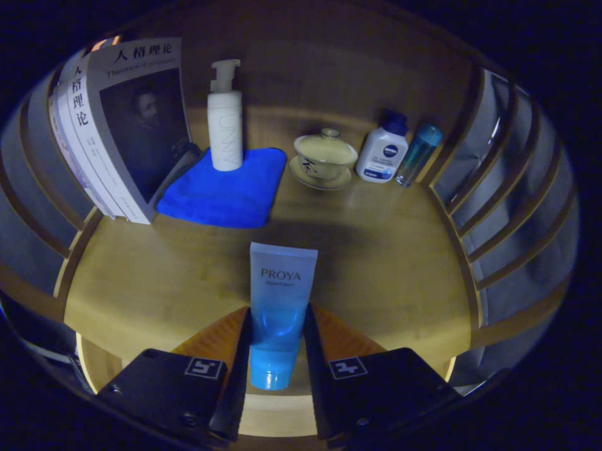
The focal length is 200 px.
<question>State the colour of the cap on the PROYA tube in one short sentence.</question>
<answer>The cap on the PROYA tube is bright blue.</answer>
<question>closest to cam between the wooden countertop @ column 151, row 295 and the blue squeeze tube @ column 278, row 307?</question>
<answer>blue squeeze tube</answer>
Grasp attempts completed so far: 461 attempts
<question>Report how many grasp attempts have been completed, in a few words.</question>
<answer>461 attempts</answer>
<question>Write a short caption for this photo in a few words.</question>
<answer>Gripper at a PROYA tube</answer>
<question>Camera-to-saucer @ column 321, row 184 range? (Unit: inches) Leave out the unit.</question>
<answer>9.7</answer>
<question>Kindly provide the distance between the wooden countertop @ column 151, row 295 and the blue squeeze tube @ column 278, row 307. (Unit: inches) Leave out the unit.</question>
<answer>5.1</answer>
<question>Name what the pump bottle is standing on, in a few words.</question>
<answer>A folded cloth</answer>
